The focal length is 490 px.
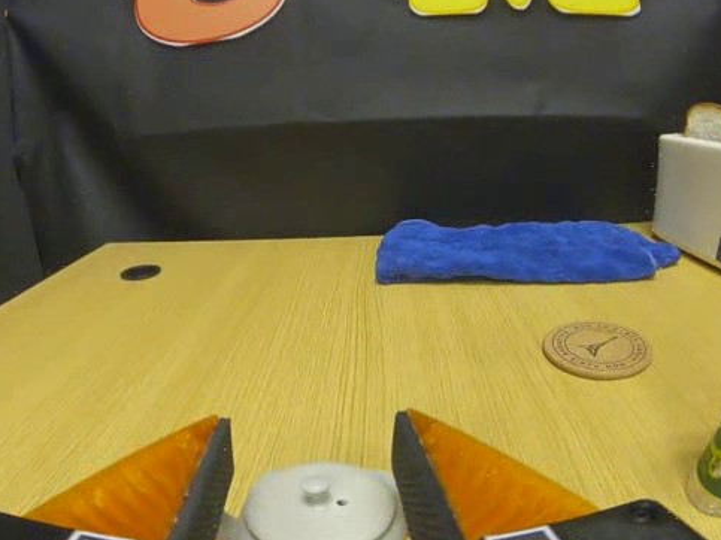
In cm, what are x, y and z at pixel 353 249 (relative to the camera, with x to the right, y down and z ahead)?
(-1.0, -3.0, 63.9)

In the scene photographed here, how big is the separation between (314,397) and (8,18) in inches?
37.12

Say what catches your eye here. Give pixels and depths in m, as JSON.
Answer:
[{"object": "round coaster", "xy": [597, 351], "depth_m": 0.325}, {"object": "small white teapot", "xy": [318, 534], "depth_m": 0.126}, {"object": "wooden table", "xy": [278, 337], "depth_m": 0.400}, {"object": "blue towel", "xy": [515, 252], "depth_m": 0.519}]

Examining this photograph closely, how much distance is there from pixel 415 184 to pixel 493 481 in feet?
1.884

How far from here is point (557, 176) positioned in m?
0.615

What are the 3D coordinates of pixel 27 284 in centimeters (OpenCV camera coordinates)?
(-63.5, 4.7, 75.9)

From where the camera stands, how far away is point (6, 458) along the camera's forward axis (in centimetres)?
21.1

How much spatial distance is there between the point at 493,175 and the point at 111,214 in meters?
0.633

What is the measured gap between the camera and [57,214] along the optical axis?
0.751 meters

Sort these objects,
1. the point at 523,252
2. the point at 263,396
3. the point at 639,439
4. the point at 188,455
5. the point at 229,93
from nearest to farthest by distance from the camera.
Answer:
the point at 188,455 < the point at 639,439 < the point at 263,396 < the point at 523,252 < the point at 229,93

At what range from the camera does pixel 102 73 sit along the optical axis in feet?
2.132

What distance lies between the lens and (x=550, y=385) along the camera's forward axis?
0.299 meters

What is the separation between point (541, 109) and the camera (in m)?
0.578

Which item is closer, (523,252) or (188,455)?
(188,455)

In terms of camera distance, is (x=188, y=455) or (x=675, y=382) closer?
(x=188, y=455)

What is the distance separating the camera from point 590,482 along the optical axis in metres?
0.203

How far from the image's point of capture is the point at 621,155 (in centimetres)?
58.6

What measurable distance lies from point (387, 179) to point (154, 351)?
41.5cm
